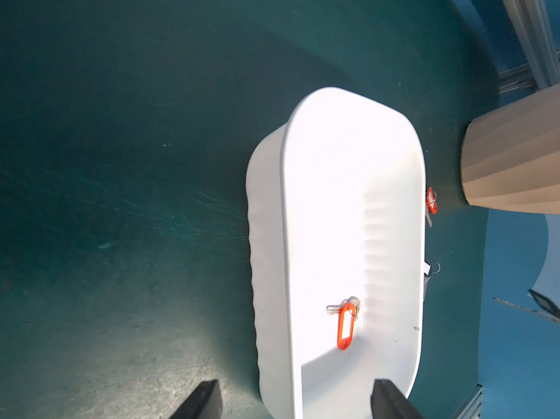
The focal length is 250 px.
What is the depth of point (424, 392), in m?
0.422
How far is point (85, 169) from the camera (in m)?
0.129
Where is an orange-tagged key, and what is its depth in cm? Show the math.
Position in the image: (347, 312)
Endpoints: (342, 349), (348, 302)
Span in pixels = sqrt((348 - 342)^2 + (349 - 302)^2) = 47 px
Physical span: about 4.8 cm
Depth = focal length * physical span / span in pixels = 250 * 4.8 / 47 = 25.5 cm
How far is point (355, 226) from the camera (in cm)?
26.3
